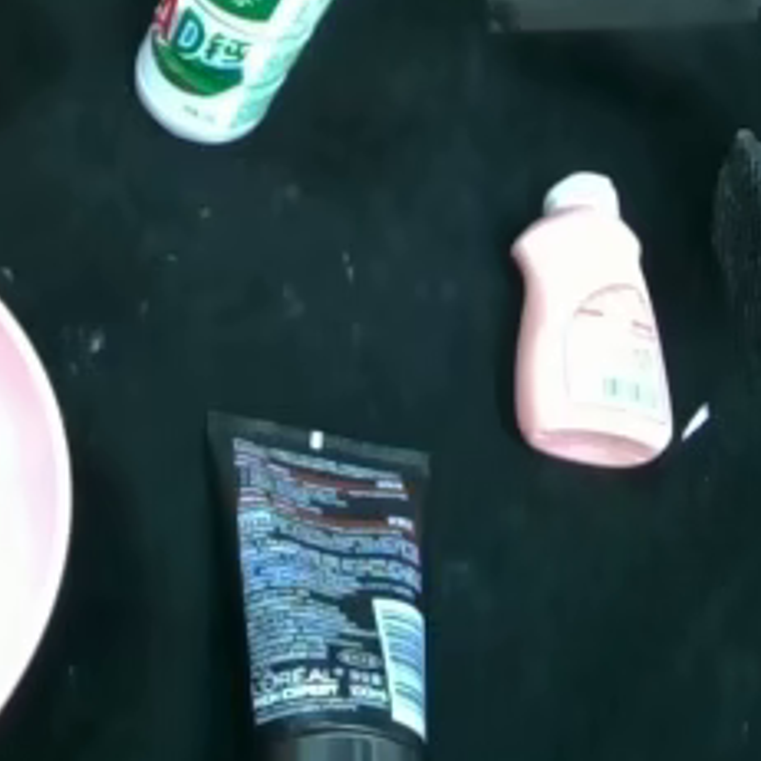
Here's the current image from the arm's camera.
> After rotating the image 180 degrees, would the pale pink bottle @ x=588, y=327 be shown lower than the black tube?
yes
> Suppose the pale pink bottle @ x=588, y=327 leans over sideways onto the black tube. Which side of the pale pink bottle @ x=588, y=327 should be propped, right or left, camera's view?
left
> Counting sideways only, which of the black tube or the pale pink bottle @ x=588, y=327 sits farther from the right side of the frame?
the black tube
